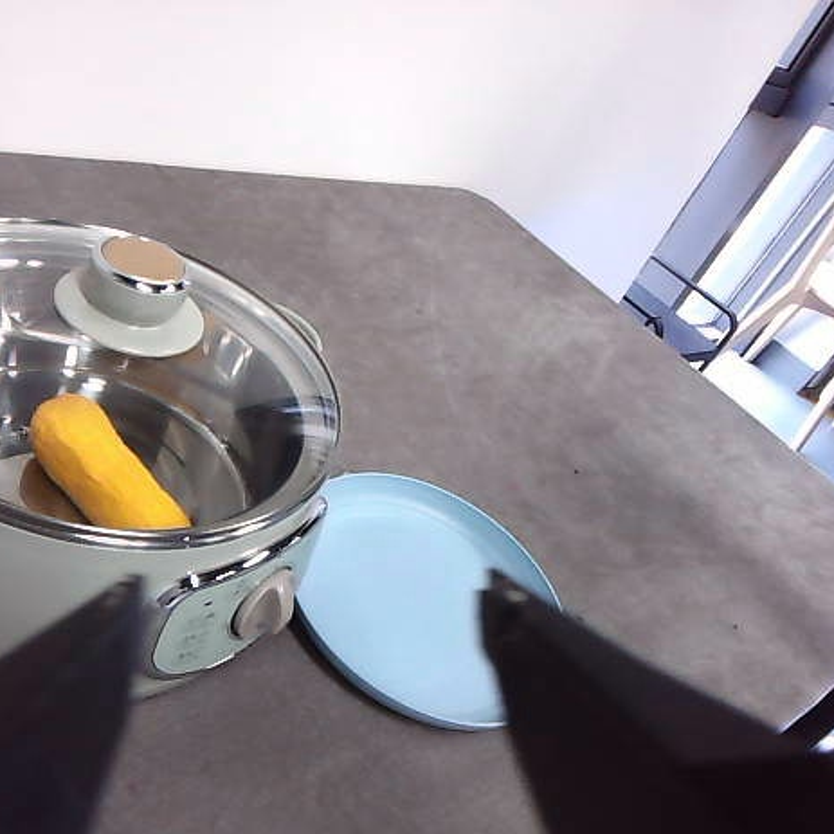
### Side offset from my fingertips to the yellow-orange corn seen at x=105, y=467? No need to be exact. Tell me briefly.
About 10 cm to the left.

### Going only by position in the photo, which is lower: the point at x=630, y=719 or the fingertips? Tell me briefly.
The point at x=630, y=719 is lower in the photo.

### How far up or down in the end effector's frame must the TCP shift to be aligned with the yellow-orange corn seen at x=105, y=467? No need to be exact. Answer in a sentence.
Move 9 cm down.

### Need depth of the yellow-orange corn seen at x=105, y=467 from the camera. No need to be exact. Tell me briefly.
Roughly 41 cm from the viewpoint.

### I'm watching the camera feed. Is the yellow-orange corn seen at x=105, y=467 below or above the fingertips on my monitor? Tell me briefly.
In the photo, the yellow-orange corn seen at x=105, y=467 is above the fingertips.

